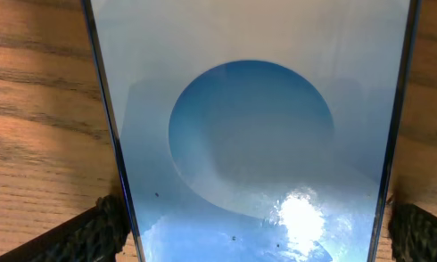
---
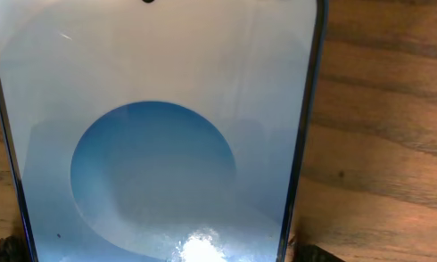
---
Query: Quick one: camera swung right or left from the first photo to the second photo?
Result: Right
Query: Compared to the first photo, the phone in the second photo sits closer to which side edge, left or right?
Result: Left
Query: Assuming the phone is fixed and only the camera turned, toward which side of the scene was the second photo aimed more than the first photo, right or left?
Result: Right
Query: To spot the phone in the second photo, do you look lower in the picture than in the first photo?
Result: Yes
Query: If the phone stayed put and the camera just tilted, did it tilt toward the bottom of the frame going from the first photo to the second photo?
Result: No
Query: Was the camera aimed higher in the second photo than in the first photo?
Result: Yes
